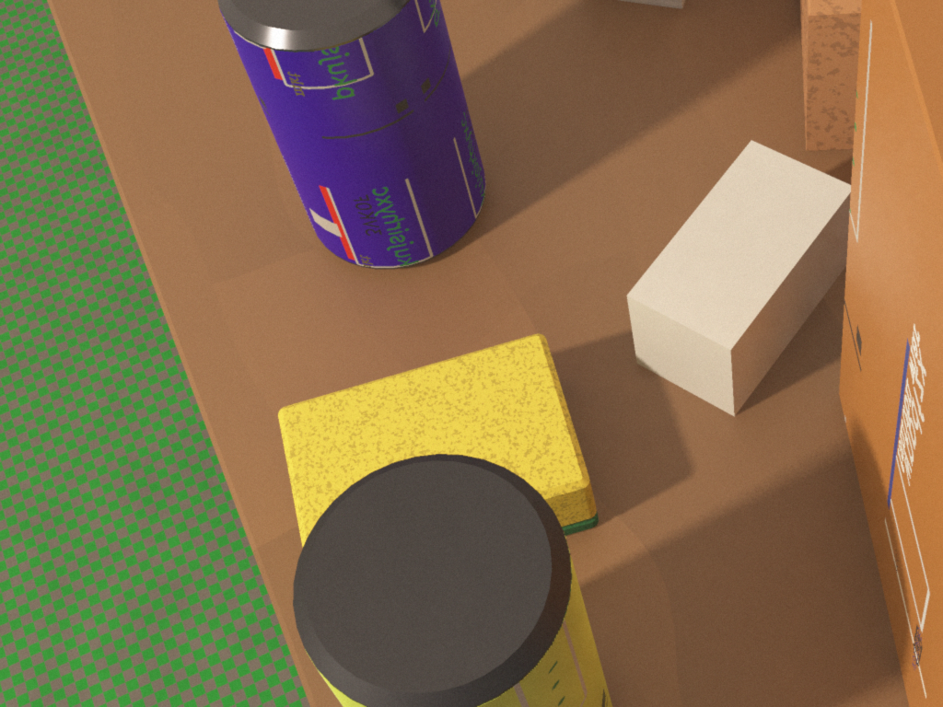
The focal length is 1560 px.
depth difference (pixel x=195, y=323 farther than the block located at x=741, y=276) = 0.078 m
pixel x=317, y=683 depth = 0.481 m
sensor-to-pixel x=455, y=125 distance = 0.520 m
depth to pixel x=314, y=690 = 0.480 m
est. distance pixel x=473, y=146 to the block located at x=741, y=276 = 0.113 m
